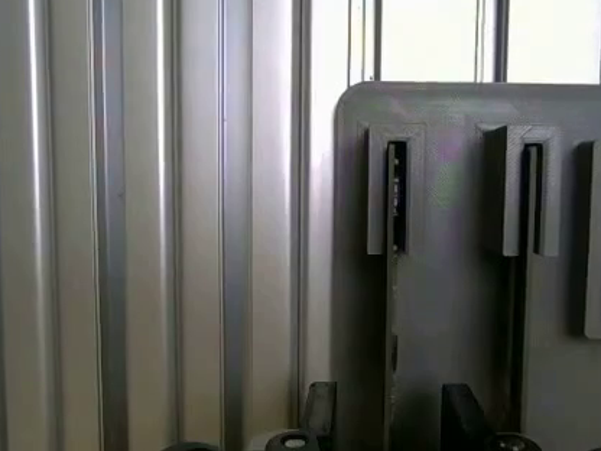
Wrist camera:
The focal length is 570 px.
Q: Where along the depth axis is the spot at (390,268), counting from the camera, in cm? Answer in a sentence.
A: The spot at (390,268) has a depth from the camera of 15.4cm.
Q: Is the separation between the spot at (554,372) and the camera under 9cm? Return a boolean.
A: False
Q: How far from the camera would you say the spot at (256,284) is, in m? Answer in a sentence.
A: From the viewpoint of this photo, the spot at (256,284) is 0.182m away.
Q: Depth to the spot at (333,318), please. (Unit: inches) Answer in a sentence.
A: In camera coordinates, the spot at (333,318) has a depth of 7.1in.
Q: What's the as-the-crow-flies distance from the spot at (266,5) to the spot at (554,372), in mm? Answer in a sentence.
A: The estimated distance from the spot at (554,372) to the spot at (266,5) is 145mm.
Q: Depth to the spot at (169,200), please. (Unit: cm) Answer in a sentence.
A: Relative to the camera, the spot at (169,200) sits at a depth of 18.4cm.
